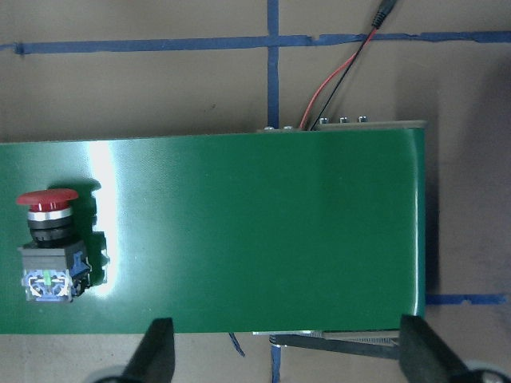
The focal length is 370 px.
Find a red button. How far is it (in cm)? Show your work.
Position in the image: (50, 199)
Edges: (46, 190), (48, 211)
Apparent size = √((48 − 46)² + (211 − 190)²) = 21 px
Real size ≈ 1.6 cm
Distance from the camera = focal length × real size / apparent size = 370 × 1.6 / 21 = 28.2 cm
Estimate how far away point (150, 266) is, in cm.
28.5
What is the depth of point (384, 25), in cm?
33.0
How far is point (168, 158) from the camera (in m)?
0.278
